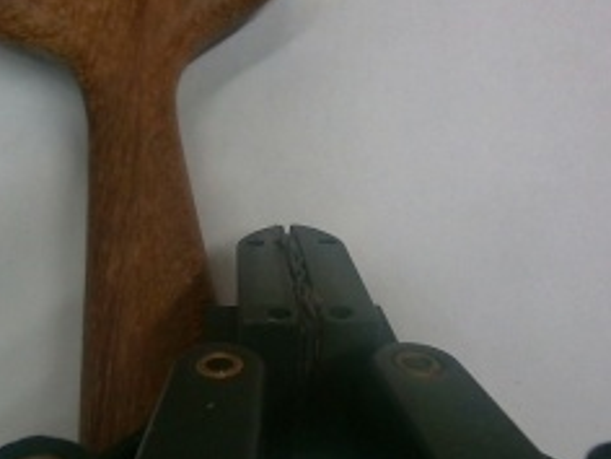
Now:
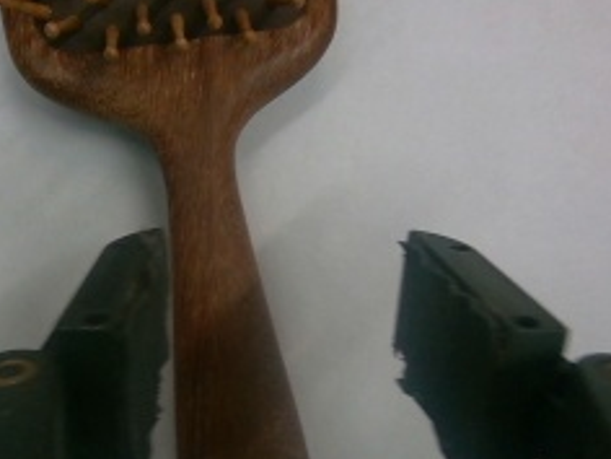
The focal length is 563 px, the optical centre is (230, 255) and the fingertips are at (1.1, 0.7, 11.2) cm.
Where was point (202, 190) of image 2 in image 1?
[128, 120]
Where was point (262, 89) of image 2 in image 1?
[211, 9]
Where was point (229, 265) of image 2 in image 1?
[157, 211]
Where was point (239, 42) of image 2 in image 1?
out of view
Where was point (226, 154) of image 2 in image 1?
[162, 81]
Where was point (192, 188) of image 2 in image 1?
[117, 117]
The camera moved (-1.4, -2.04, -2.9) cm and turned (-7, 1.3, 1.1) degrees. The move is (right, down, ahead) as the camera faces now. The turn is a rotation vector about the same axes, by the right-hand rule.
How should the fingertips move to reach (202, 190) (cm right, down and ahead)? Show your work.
Match in image 1: (128, 120)
Lens distortion: small
Without the rotation = (128, 120) rotated by (7, -1.3, -1.1) degrees = (107, 46)
Disparity in y = 46 - 190 = -144 px
Pixels from centre = 46 - 255 = -209 px
Depth = (focal length * move down - pixels from centre * move ahead) / disparity = (563 * (-2.04) - (-209) * (-2.9)) / (-144) = (-1148.52 - 606.1) / (-144) = -1754.62 / (-144) = 12.2 cm
Right of the camera = (x - centre x) * depth / focal length = (202 - 230) * 12.2 / 563 = -0.6 cm
Down from the camera = (y - centre y) * depth / focal length = (190 - 255) * 12.2 / 563 = -1.4 cm
Offset = (right, down, depth) - fingertips = (-0.6, -1.4, 12.2) - (1.1, 0.7, 11.2) = (-1.7, -2.1, 1.0) cm
Would the fingertips close on that exact spot? no
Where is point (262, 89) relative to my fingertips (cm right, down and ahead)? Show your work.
Match in image 1: (211, 9)
Lens distortion: small
Without the rotation = (211, 9) rotated by (7, -1.3, -1.1) degrees = (191, -78)
Disparity in y = -78 - 89 = -167 px
Pixels from centre = -78 - 255 = -333 px
Depth = (focal length * move down - pixels from centre * move ahead) / disparity = (563 * (-2.04) - (-333) * (-2.9)) / (-167) = (-1148.52 - 965.7) / (-167) = -2114.22 / (-167) = 12.7 cm
Right of the camera = (x - centre x) * depth / focal length = (262 - 230) * 12.7 / 563 = 0.7 cm
Down from the camera = (y - centre y) * depth / focal length = (89 - 255) * 12.7 / 563 = -3.7 cm
Offset = (right, down, depth) - fingertips = (0.7, -3.7, 12.7) - (1.1, 0.7, 11.2) = (-0.4, -4.4, 1.5) cm
Would the fingertips close on that exact spot? no
